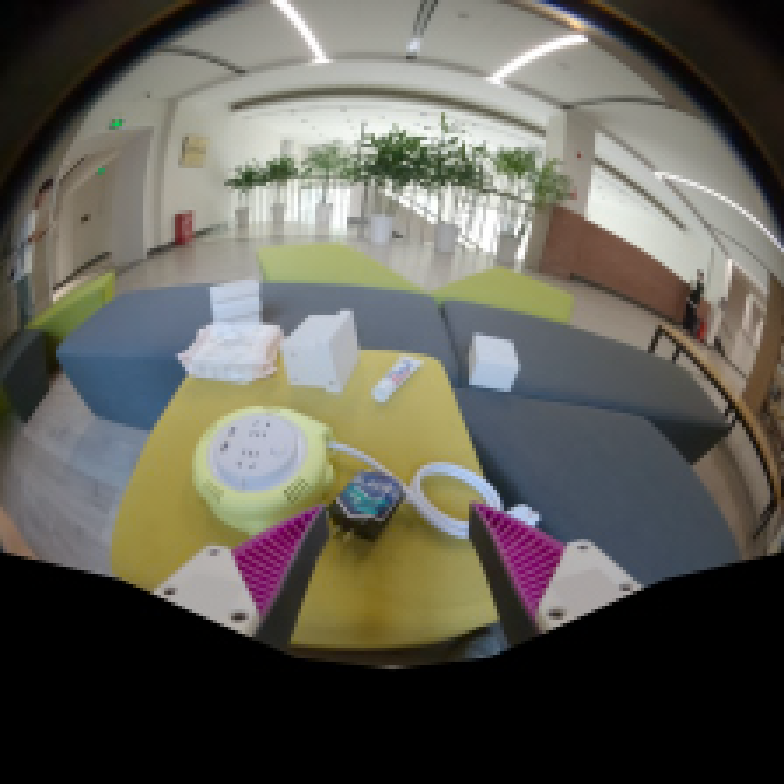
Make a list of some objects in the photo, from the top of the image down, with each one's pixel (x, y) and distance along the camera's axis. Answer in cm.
- green potted plant: [323, 162], 458.0 cm
- green potted plant: [390, 162], 302.7 cm
- green potted plant: [281, 169], 441.2 cm
- green potted plant: [453, 169], 310.1 cm
- green potted plant: [243, 180], 440.5 cm
- green potted plant: [526, 187], 330.0 cm
- red fire extinguisher box: [183, 222], 352.6 cm
- lime green bench: [323, 260], 114.8 cm
- lime green bench: [498, 288], 115.6 cm
- white box: [236, 299], 55.1 cm
- white box: [323, 351], 37.7 cm
- white tissue pack: [222, 351], 39.4 cm
- white box: [491, 362], 52.0 cm
- white tube: [404, 365], 45.0 cm
- white coiled cable: [421, 505], 26.9 cm

